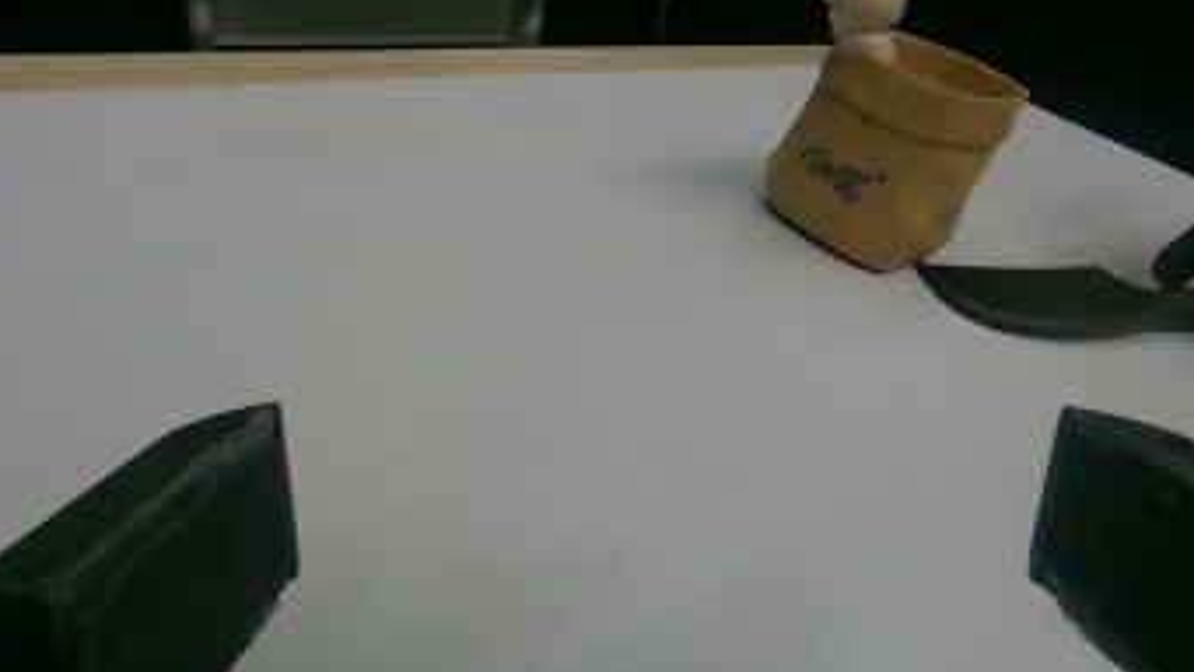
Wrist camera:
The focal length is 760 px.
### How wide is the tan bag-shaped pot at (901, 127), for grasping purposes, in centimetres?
7.4 centimetres.

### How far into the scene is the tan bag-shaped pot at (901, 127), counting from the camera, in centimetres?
28.5 centimetres.

